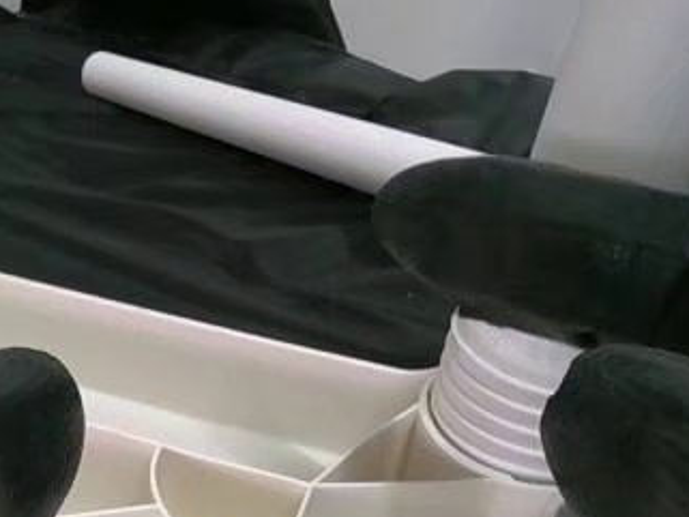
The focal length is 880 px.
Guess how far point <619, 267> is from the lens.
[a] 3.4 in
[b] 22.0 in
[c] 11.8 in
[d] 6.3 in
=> d
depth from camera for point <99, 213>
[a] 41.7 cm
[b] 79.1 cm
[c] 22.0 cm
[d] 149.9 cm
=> a
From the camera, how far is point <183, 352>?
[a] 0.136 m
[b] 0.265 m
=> b
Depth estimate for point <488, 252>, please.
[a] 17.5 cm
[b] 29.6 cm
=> a
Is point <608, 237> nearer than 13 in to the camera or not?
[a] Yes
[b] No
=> a
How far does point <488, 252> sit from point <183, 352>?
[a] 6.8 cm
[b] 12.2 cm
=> b
